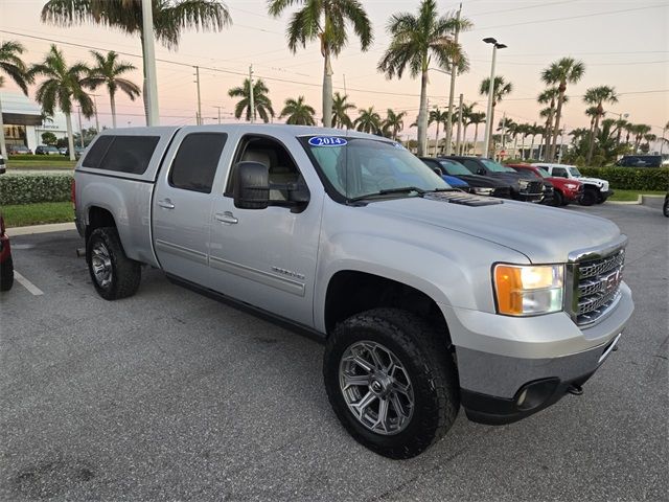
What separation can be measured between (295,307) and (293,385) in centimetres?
65

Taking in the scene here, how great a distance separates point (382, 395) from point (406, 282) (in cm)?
70

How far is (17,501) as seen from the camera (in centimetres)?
220

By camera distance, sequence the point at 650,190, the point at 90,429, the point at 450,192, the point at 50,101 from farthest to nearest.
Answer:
the point at 50,101
the point at 650,190
the point at 450,192
the point at 90,429

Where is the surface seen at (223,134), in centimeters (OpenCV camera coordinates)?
(-92, -96, 383)

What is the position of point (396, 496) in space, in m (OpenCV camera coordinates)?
(0.31, 1.22, 2.32)

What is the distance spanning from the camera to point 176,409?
3.03 meters

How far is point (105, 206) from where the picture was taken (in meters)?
4.84

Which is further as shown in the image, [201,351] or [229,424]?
[201,351]

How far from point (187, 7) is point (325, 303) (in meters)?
15.2

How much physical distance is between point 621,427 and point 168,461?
2.75 meters

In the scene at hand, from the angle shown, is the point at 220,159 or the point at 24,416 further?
the point at 220,159

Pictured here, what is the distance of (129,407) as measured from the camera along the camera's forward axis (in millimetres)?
3039

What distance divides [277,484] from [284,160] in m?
2.32

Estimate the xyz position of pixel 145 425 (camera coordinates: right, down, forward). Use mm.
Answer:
(-1155, 1065, 2846)

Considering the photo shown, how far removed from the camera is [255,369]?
3.62 metres

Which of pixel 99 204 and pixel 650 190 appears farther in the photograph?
pixel 650 190

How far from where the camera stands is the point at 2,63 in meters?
32.6

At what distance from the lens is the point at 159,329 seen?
14.3 ft

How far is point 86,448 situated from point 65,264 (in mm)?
4853

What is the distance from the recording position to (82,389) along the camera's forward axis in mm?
3252

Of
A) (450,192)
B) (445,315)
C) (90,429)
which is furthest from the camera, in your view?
(450,192)

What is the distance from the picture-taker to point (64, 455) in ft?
8.34
